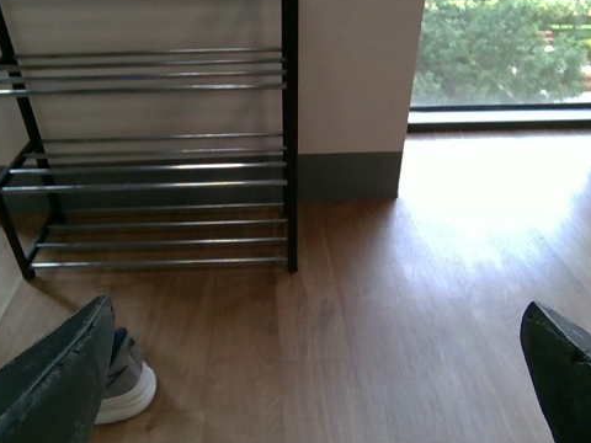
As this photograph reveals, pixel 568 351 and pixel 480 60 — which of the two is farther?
pixel 480 60

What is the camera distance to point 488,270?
89.1 centimetres

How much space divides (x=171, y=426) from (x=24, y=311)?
0.34 meters

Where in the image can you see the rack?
(131, 100)

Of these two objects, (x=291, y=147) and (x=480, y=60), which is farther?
(x=480, y=60)

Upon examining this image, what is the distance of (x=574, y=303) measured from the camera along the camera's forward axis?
82.6 centimetres

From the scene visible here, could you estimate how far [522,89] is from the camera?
4.782ft

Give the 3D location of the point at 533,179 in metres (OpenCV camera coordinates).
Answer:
(0.563, -0.101, 1.172)

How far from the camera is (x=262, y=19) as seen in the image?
0.79 m

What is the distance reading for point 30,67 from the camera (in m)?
0.80

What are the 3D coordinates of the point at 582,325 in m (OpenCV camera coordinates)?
(0.450, 0.163, 0.784)

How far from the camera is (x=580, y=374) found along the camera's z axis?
83 mm

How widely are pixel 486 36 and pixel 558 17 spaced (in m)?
0.20

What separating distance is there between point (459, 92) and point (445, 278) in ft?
2.56

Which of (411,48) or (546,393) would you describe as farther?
(411,48)

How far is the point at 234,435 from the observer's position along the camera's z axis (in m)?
0.63

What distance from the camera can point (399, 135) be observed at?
3.233ft

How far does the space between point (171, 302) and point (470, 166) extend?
0.80m
